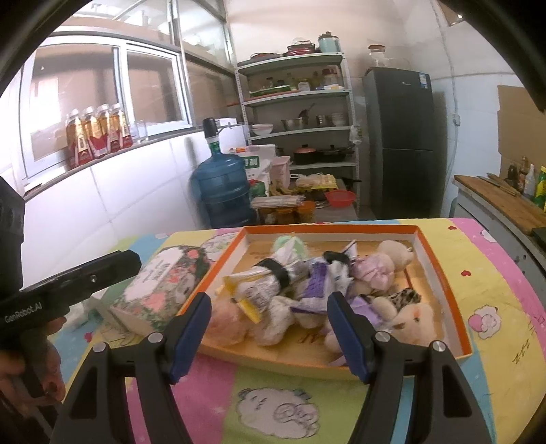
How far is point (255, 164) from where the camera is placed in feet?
4.298

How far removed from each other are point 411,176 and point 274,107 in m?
1.502

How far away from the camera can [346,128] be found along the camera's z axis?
5.262 ft

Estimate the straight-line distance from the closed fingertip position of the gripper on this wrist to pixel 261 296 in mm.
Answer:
77

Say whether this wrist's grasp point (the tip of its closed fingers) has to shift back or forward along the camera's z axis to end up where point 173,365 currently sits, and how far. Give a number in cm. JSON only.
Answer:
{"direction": "back", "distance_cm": 6.7}

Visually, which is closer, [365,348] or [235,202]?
[365,348]

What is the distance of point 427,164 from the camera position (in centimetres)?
142.1

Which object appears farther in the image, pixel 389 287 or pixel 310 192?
pixel 310 192

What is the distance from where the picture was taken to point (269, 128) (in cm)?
177.4

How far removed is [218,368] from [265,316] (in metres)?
0.075

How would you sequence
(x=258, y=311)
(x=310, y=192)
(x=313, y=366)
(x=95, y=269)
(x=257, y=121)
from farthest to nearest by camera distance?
1. (x=257, y=121)
2. (x=310, y=192)
3. (x=258, y=311)
4. (x=313, y=366)
5. (x=95, y=269)

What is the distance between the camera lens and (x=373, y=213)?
6.646ft

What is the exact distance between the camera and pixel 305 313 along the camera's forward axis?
17.9cm

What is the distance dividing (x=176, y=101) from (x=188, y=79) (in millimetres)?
178

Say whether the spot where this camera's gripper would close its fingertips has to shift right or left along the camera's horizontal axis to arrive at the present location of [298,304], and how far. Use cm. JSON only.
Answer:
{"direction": "right", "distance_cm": 2.4}

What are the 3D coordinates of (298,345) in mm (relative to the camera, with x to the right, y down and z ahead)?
(27, 108, 190)

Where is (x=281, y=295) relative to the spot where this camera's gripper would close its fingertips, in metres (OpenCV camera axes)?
(0.010, 0.025, 0.091)

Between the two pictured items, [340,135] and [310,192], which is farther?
[340,135]

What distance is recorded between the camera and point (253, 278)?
209mm

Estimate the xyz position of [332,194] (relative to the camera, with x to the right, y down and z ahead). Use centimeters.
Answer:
(36.6, -25.9, 119.3)

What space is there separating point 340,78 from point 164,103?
1.692 m

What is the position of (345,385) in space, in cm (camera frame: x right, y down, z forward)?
(6.7, 13.0, 14.3)

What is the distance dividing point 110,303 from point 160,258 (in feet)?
0.337

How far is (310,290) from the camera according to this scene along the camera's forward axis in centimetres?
19.0

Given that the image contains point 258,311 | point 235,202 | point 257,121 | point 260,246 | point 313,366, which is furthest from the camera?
point 257,121

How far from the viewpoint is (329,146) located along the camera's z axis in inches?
77.63

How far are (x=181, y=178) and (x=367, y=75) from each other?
1.794 m
